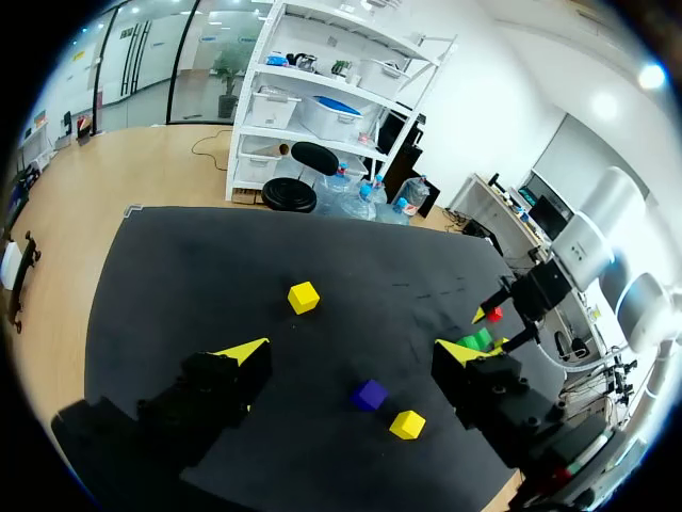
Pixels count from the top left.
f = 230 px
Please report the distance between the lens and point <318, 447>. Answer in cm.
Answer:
About 19.0 centimeters from the camera.
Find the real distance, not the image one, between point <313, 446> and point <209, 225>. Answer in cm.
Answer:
About 37.0 centimeters.
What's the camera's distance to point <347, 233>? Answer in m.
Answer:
Estimated at 0.468 meters.
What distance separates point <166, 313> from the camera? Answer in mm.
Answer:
212 millimeters or so.
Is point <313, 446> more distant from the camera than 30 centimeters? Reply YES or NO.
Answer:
NO
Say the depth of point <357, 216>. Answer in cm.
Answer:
128.5 centimeters.
